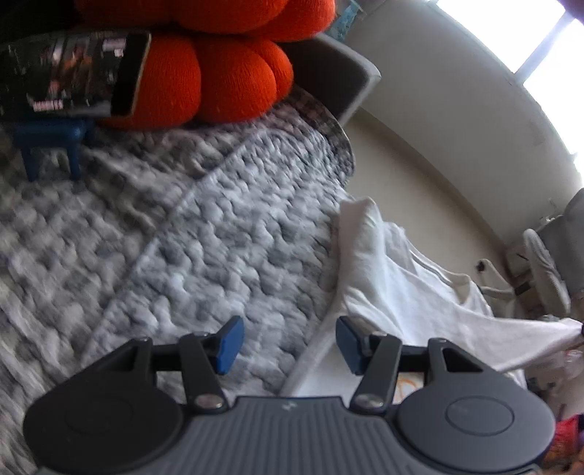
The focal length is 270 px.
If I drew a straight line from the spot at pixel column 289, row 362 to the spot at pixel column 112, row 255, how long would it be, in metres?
about 0.144 meters
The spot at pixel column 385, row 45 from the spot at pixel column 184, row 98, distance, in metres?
about 1.778 meters
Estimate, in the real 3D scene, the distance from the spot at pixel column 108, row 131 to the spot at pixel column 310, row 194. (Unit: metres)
about 0.230 meters
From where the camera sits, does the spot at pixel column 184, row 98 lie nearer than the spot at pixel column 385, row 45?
yes
